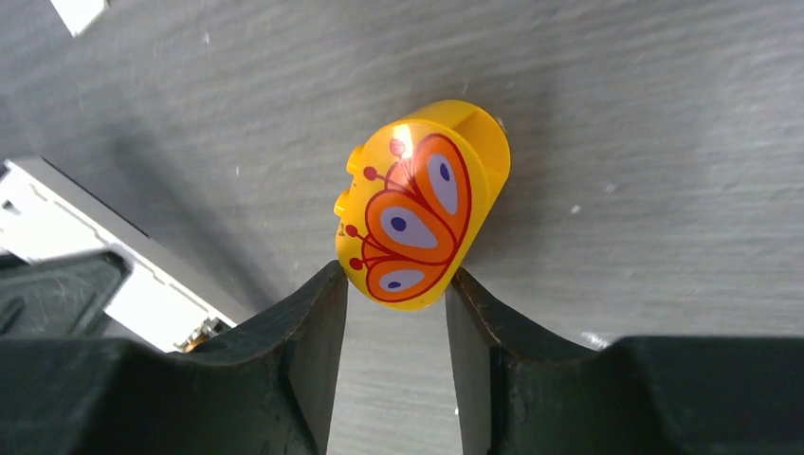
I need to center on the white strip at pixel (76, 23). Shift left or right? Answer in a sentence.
The side of the gripper that the white strip at pixel (76, 23) is on is the left.
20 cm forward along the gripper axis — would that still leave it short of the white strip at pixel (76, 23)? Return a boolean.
false
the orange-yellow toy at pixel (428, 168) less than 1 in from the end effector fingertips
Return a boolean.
false
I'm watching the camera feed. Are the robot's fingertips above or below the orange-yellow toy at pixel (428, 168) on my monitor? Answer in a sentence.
The robot's fingertips appear below the orange-yellow toy at pixel (428, 168) in the 2D image.
